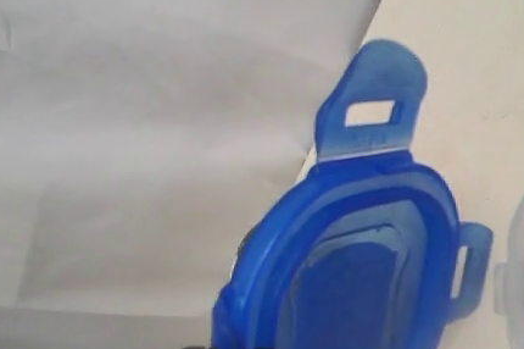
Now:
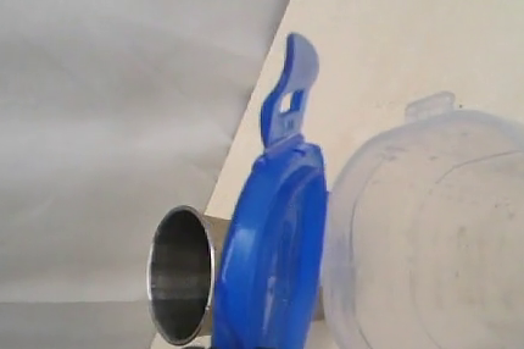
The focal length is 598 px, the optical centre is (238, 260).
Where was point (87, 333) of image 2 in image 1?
[145, 347]
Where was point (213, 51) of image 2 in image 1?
[298, 59]
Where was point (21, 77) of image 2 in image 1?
[103, 80]
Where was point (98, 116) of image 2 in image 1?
[176, 123]
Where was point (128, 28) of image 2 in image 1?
[214, 32]
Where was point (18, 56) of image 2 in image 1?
[102, 58]
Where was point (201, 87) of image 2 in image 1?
[283, 96]
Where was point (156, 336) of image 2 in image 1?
out of view
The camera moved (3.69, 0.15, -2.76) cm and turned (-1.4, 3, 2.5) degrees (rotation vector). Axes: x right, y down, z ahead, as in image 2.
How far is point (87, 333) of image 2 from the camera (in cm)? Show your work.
Match in image 1: (145, 347)
Lens distortion: small
With the camera's turn undone = (145, 347) rotated by (1.4, -3, -2.5) degrees = (117, 338)
Shift in x = 117 - 87 = 30 px
Pixels from centre = 117 - 238 = -121 px
Depth = (focal length × move right - pixels from centre × move ahead) / shift = (598 × 3.69 - (-121) × (-2.76)) / 30 = (2206.62 - 333.96) / 30 = 1872.66 / 30 = 62.4 cm
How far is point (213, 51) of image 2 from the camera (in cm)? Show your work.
Match in image 1: (298, 59)
Lens distortion: small
With the camera's turn undone = (298, 59) rotated by (1.4, -3, -2.5) degrees = (258, 42)
Shift in x = 258 - 213 = 45 px
Pixels from centre = 258 - 238 = 20 px
Depth = (focal length × move right - pixels from centre × move ahead) / shift = (598 × 3.69 - 20 × (-2.76)) / 45 = (2206.62 - (-55.2)) / 45 = 2261.82 / 45 = 50.3 cm
